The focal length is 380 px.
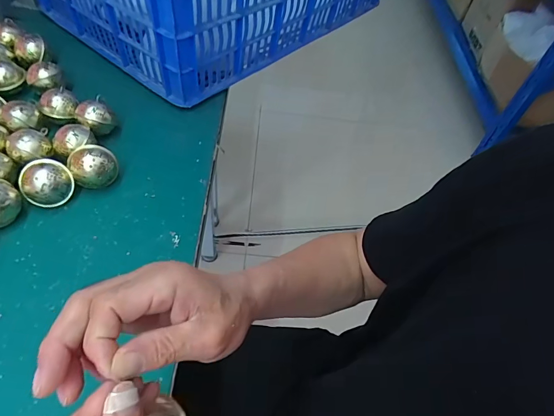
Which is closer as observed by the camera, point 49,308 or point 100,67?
point 49,308

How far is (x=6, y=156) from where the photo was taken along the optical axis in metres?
0.527

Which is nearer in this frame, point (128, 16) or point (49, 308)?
point (49, 308)

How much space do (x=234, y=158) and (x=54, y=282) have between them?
1268 millimetres

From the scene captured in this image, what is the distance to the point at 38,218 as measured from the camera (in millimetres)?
515

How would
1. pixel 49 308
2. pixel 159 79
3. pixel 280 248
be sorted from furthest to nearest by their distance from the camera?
pixel 280 248 > pixel 159 79 > pixel 49 308

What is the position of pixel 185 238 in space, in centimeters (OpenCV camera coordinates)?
(-12.2, 4.1, 50.9)

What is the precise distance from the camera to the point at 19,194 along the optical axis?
50.0 cm

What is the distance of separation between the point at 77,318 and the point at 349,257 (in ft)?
0.952

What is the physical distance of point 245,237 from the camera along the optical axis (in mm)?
1458

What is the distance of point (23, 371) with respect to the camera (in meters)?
0.405

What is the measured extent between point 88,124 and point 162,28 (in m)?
0.184

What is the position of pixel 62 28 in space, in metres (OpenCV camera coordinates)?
(-0.492, -0.411, 0.875)

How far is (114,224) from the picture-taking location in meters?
0.514

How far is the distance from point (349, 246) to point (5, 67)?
0.653m

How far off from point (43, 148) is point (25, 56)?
0.291 meters

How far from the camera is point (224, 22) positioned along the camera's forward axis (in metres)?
0.632

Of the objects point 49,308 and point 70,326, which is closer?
point 70,326

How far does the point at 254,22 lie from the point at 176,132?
27.0 cm

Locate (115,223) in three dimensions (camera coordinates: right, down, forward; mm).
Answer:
(-217, 21, 515)

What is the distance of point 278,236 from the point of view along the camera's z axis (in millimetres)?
1492

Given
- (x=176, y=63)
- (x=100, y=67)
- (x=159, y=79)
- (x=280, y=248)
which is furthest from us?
(x=280, y=248)

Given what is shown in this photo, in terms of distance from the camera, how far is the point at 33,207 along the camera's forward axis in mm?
521
